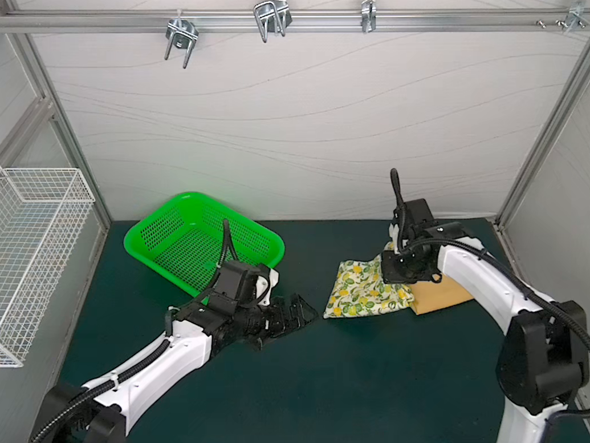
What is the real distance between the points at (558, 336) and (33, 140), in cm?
101.3
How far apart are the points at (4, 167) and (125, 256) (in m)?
0.338
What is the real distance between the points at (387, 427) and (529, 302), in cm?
44.0
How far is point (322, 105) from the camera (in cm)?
97.3
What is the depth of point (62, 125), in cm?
99.5
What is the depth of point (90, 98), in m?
0.967
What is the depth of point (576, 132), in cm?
97.8
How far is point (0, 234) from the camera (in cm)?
77.0
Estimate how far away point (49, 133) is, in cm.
99.3
